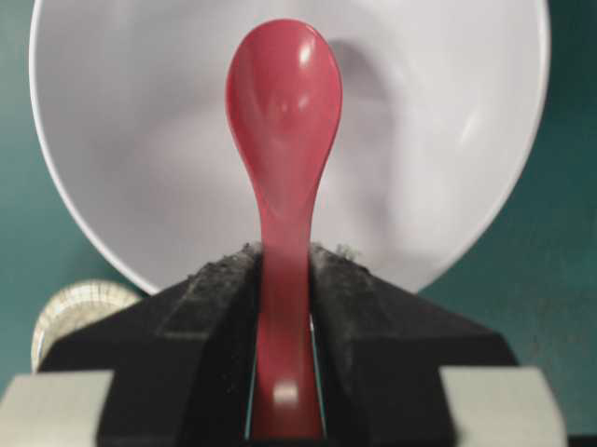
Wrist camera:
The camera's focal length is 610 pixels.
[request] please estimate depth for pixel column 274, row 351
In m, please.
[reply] 0.151
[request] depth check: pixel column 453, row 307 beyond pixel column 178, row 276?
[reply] Yes
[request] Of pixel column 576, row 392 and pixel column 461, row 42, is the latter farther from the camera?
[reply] No
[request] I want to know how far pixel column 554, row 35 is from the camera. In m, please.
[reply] 0.208
